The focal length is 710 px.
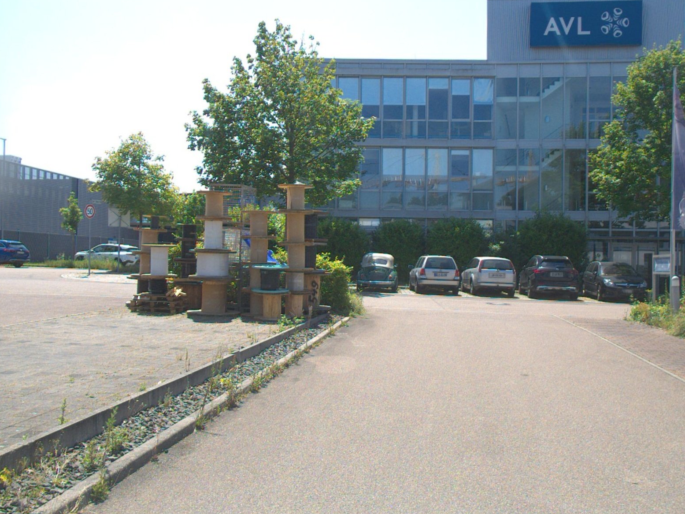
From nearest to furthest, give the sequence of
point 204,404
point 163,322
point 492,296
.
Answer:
point 204,404
point 163,322
point 492,296

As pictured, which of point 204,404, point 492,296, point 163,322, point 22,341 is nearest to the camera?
point 204,404

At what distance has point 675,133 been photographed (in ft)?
61.8

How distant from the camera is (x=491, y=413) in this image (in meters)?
7.12

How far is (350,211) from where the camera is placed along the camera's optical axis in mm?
37781

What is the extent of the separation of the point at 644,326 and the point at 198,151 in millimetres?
19088

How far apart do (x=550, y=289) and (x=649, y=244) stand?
40.3ft

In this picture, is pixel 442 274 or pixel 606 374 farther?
pixel 442 274

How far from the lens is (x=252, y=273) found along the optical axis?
15928 millimetres

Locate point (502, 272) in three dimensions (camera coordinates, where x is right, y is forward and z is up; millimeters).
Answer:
(6231, 27712, -578)

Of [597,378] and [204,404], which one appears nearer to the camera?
[204,404]

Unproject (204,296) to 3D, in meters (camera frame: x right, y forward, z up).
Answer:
(-3.07, 15.84, -0.82)

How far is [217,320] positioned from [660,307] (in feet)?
37.0

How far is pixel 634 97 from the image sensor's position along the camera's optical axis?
29091mm

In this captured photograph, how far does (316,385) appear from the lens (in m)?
8.63

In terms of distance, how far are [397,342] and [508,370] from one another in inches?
130

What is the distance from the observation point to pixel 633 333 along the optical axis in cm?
1463

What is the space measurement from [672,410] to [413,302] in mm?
15997

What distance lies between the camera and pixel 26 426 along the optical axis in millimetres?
5596

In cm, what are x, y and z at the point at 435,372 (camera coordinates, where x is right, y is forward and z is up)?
(126, 965, -149)

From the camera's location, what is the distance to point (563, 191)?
123 feet

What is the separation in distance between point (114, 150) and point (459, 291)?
19.1m
